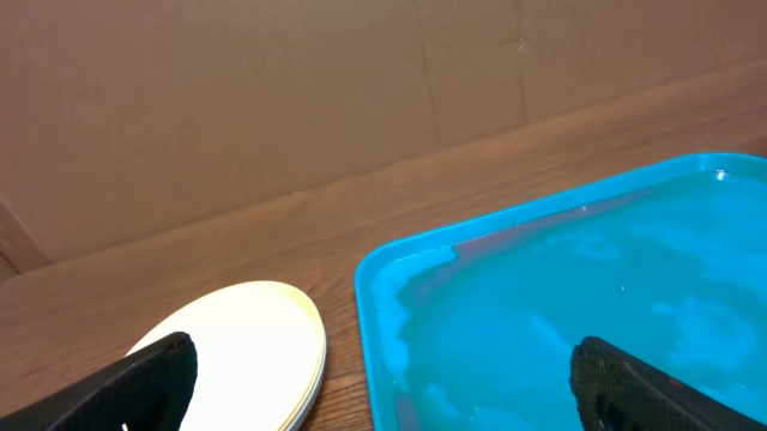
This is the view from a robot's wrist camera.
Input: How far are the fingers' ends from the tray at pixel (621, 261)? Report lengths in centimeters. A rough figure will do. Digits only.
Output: 30
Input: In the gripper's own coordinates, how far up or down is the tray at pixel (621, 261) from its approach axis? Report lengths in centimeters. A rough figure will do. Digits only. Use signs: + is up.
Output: -10
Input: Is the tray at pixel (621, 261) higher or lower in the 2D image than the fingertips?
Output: higher
